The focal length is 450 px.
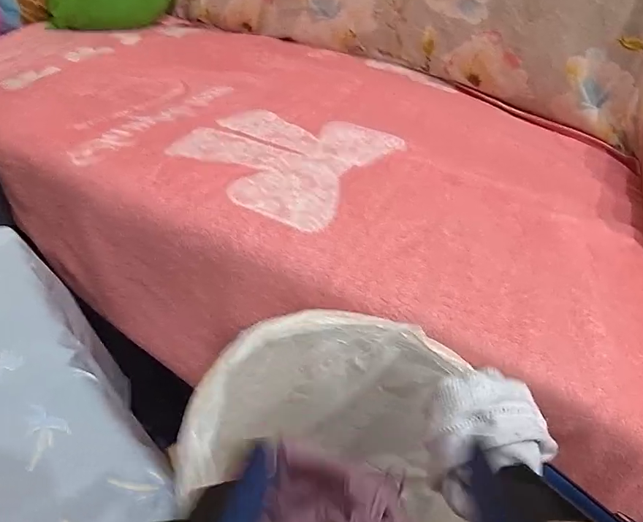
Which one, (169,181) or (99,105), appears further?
(99,105)

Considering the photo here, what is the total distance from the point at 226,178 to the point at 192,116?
0.178 meters

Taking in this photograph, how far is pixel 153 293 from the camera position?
1.555 feet

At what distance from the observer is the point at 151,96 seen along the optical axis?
608 mm

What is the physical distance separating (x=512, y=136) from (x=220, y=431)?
0.667 meters

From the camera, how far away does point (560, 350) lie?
0.346 metres

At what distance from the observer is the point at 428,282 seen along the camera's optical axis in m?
0.383

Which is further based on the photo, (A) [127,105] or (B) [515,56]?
(B) [515,56]

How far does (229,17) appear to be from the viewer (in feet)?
3.268

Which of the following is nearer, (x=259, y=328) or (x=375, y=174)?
(x=259, y=328)

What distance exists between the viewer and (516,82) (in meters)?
0.798

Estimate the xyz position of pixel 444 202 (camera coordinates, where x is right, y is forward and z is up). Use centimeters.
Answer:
(13.7, 49.2, 6.8)

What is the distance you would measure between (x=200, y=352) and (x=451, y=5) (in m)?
0.773

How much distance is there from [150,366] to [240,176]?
0.949 ft

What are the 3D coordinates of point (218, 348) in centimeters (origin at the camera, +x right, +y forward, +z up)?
(-10.8, 45.5, -8.9)

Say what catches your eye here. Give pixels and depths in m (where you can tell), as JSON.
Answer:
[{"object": "white bag-lined bin", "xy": [332, 350], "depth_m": 0.375}, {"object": "pink blanket", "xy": [361, 204], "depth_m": 0.456}, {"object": "white sock", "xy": [492, 416]}]

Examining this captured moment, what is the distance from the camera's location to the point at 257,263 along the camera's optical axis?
1.276 feet

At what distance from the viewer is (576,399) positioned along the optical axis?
31.9cm
